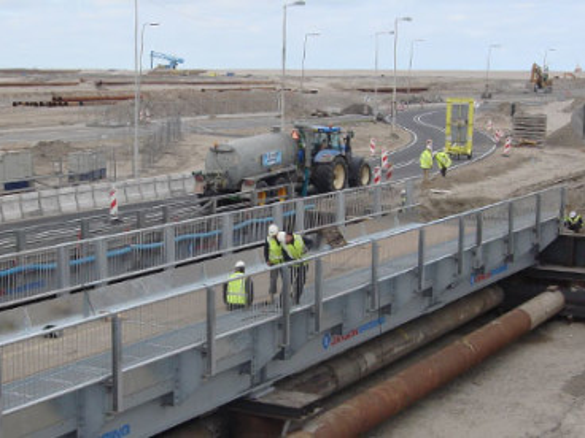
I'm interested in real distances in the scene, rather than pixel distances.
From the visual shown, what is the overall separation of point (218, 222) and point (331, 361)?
535 cm

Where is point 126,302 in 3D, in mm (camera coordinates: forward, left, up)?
(17004, 3026, -1522)

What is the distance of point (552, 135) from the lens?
5440 cm

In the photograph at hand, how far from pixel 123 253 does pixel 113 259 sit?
223 mm

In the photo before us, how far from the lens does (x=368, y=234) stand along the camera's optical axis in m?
24.9

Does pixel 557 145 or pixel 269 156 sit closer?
pixel 269 156

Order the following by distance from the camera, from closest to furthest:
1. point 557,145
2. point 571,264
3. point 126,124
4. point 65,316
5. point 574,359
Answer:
1. point 65,316
2. point 574,359
3. point 571,264
4. point 557,145
5. point 126,124

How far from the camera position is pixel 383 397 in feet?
49.0

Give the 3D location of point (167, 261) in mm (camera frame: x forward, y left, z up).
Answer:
(18695, 2493, -842)

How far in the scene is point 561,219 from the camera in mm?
23634

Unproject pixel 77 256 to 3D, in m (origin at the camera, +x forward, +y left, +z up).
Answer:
(16.90, 3.91, -0.68)

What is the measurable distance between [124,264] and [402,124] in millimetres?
59969

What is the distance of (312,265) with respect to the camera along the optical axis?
16.4 meters

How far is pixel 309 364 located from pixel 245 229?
6877 mm

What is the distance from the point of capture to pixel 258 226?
21.6 metres

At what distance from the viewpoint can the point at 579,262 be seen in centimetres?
2341

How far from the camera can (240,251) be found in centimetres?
2139

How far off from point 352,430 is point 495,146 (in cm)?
4243

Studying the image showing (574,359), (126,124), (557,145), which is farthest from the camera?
(126,124)

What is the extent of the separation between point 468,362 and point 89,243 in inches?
288

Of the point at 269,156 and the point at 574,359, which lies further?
the point at 269,156

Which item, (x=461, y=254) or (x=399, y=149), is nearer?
(x=461, y=254)

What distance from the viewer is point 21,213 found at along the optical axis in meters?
28.0
